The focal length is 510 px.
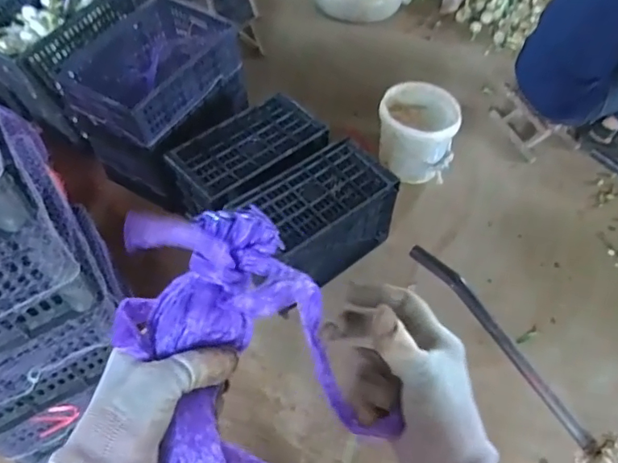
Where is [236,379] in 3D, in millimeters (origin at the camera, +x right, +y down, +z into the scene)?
(-193, 401, 1415)

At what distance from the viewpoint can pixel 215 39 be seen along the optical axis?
5.069ft

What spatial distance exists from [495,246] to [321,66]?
1.160 metres

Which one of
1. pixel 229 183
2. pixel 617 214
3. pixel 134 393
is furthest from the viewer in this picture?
pixel 617 214

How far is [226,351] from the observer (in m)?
0.358

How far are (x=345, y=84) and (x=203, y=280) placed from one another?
2.047 meters

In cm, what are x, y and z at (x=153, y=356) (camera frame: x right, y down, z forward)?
(-10.0, 8.1, 34.5)

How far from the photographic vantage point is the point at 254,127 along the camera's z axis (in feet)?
5.049

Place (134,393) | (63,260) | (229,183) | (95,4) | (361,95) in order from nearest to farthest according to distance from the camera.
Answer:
1. (134,393)
2. (63,260)
3. (229,183)
4. (95,4)
5. (361,95)

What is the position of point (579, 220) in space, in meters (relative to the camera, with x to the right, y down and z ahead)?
(0.983, -0.041, 1.786)

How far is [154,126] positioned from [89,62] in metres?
0.384

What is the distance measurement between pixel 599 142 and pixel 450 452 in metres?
2.005

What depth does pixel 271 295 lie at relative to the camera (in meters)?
0.328

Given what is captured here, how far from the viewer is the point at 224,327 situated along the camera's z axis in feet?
1.138

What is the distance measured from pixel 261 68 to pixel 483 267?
123.1 cm

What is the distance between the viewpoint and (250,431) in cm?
138.6

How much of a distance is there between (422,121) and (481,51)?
2.755ft

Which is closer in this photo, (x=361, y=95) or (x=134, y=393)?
(x=134, y=393)

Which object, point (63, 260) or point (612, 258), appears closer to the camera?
point (63, 260)

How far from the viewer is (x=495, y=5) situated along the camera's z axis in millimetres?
2512

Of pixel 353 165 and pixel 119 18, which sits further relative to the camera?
pixel 119 18

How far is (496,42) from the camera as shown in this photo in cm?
235.1

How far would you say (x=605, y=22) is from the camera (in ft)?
5.009
